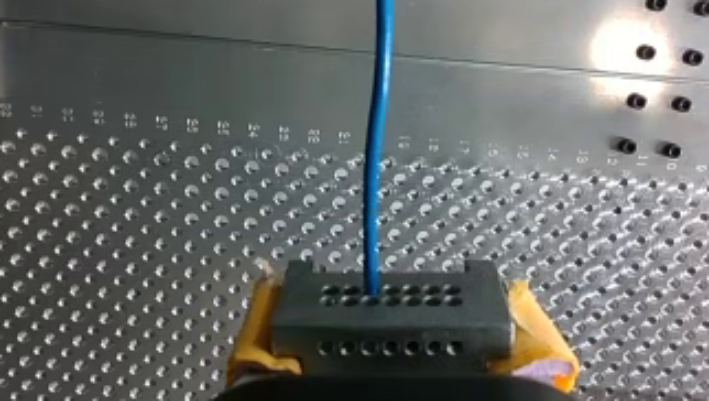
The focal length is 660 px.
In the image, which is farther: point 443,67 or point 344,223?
point 344,223

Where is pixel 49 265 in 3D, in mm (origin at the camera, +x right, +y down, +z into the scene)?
(-214, 46, 476)

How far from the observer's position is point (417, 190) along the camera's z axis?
450mm

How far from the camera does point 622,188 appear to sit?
0.444m

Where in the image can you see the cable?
[382,93]

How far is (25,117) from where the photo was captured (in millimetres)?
443

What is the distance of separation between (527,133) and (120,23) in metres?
0.269

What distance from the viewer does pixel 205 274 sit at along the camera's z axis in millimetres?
471

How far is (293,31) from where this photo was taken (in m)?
0.422

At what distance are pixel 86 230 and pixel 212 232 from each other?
0.085m

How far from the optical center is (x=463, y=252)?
0.466 m

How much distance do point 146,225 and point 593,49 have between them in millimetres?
319

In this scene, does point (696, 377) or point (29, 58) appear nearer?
point (29, 58)

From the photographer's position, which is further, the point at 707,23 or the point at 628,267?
the point at 628,267

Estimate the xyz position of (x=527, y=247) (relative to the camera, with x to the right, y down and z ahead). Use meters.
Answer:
(0.121, 0.033, 0.459)

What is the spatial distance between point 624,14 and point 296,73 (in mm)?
210

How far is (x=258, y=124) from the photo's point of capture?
44.0 cm

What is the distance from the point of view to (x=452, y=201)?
45.0 cm
